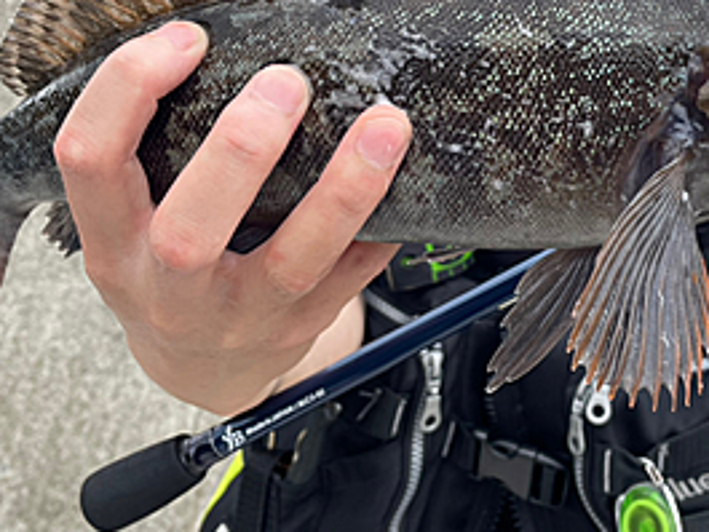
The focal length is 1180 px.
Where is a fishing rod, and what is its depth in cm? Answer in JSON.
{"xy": [274, 413], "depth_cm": 50.4}
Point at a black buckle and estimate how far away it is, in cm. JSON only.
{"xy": [520, 469], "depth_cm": 54.4}
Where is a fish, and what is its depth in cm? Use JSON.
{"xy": [482, 76], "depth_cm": 39.2}
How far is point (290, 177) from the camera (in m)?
0.418
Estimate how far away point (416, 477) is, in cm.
56.0
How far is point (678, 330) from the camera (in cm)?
39.0
